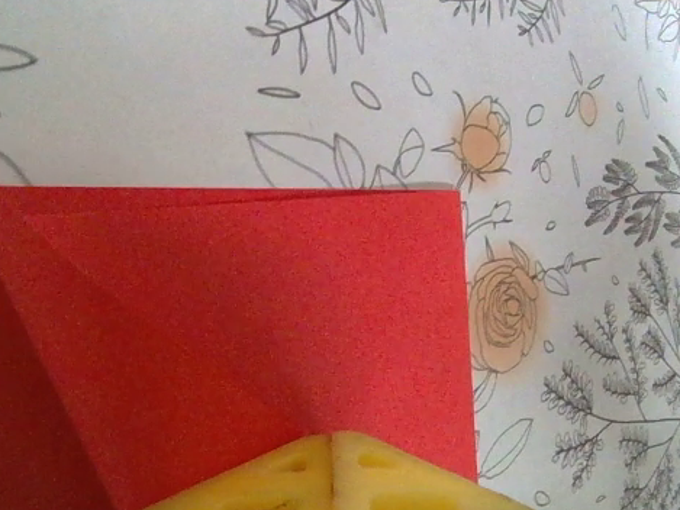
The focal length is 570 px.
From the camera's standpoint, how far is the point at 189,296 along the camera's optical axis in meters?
0.082

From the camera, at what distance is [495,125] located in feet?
0.422

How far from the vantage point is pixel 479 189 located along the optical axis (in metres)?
0.124

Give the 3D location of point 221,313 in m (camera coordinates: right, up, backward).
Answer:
(-0.018, -0.009, -0.085)

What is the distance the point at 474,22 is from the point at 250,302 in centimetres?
8.2

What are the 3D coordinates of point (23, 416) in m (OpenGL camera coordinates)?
(-0.039, -0.020, -0.068)

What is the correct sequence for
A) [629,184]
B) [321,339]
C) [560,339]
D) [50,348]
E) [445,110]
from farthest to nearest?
[629,184]
[560,339]
[445,110]
[321,339]
[50,348]

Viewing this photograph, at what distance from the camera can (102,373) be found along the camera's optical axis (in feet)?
0.245

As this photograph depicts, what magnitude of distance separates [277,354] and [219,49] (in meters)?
0.048

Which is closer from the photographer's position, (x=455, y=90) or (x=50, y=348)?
(x=50, y=348)

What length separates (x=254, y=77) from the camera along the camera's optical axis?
0.090 m

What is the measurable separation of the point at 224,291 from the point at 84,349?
21 mm

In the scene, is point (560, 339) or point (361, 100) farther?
point (560, 339)

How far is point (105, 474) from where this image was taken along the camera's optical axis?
0.075m

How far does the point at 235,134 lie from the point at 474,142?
59 millimetres

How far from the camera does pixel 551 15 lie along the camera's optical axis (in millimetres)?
144

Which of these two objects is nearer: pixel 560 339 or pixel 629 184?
pixel 560 339

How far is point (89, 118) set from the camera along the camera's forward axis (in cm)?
7.4

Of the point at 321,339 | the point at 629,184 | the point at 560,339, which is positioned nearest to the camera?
the point at 321,339

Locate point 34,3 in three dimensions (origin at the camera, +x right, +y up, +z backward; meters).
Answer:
(-0.039, 0.032, -0.070)

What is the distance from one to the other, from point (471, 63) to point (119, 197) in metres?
0.083

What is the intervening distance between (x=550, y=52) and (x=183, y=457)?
0.415 feet

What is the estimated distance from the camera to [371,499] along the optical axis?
7.1cm
